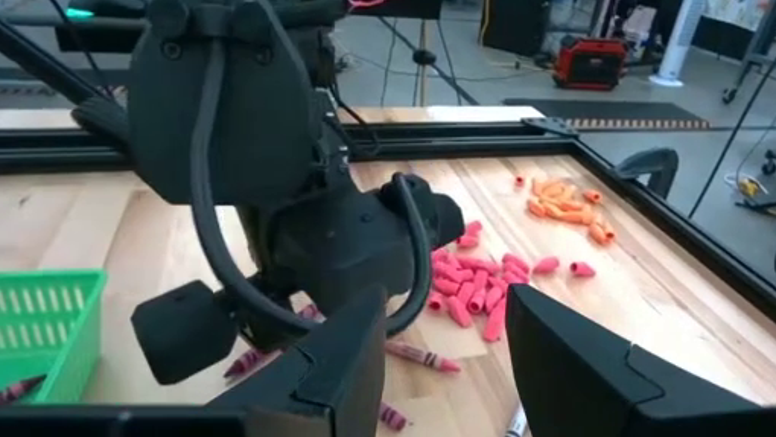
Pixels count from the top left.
<question>to point at the red crayon at (396, 421) how must the gripper move in left right and up down
Answer in meters. Answer in JSON. Positive means right and up.</question>
<answer>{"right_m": -0.017, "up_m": -0.158}</answer>
<question>how far r the fingers from the pink-red crayon at (399, 349)
Answer in meters. Answer in JSON.</question>
<answer>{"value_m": 0.238}</answer>
<question>Relative to where the hand is now, is the green tray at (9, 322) left or right? Answer in JSON.</question>
<answer>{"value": "left"}</answer>
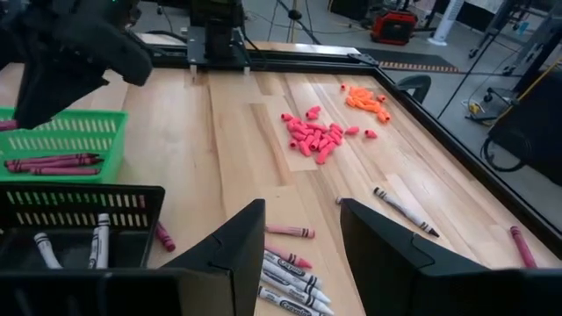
<question>to point at the pink crayon at (164, 238) how must the gripper move in left right and up down
Answer in meters. Answer in JSON. Use signs: + is right and up.</question>
<answer>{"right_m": -0.123, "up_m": -0.114}</answer>
<question>how far r the fingers from the pink-red crayon at (297, 232)
Answer in meters. Answer in JSON.</question>
<answer>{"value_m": 0.210}</answer>
